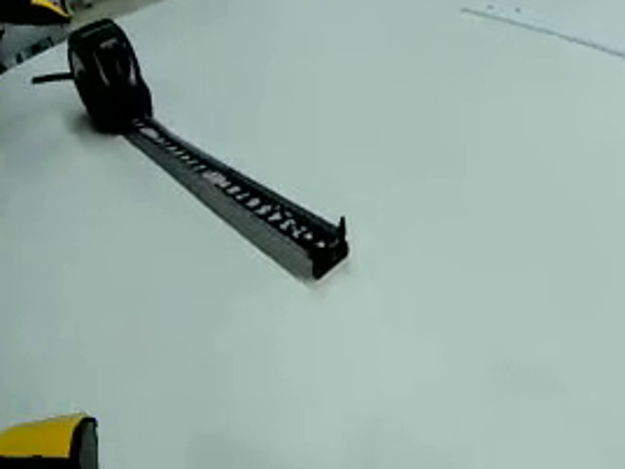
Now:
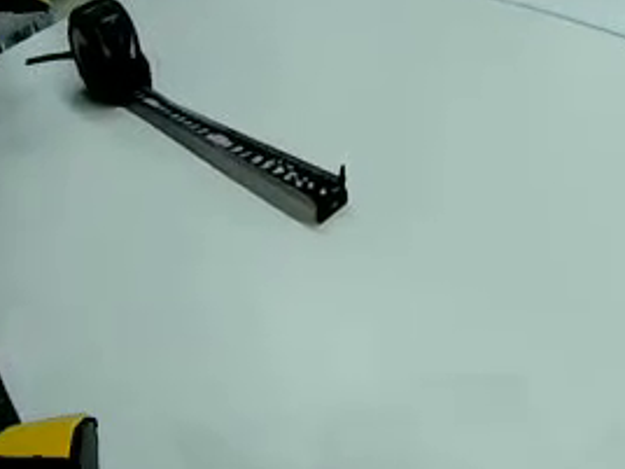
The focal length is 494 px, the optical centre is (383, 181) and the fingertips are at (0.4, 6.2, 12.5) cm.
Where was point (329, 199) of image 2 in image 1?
[327, 252]
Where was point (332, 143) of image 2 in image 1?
[335, 186]
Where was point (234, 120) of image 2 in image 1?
[232, 157]
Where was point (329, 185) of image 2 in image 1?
[328, 237]
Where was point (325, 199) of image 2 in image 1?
[323, 253]
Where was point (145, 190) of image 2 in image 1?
[138, 230]
